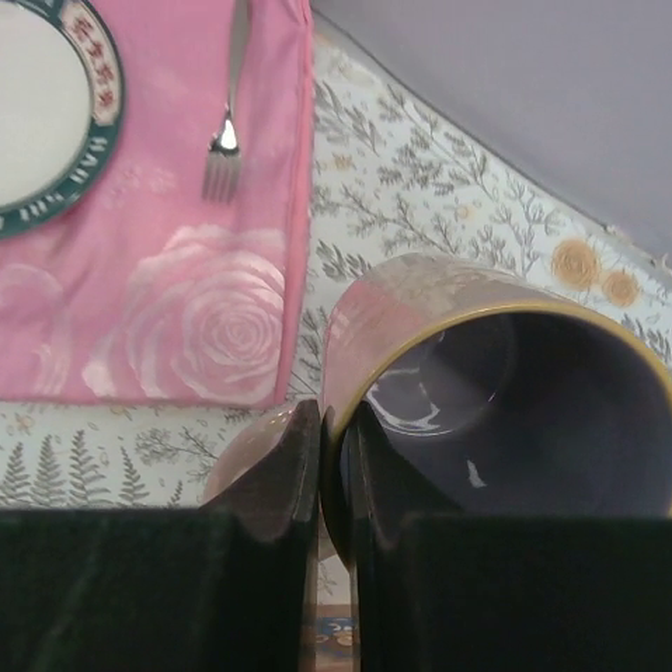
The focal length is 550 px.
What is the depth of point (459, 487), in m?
0.210
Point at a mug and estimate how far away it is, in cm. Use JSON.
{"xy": [521, 399], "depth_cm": 21.0}
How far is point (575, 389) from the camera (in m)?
0.177
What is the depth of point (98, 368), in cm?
34.0
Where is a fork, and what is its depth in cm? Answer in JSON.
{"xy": [225, 153], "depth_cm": 38.1}
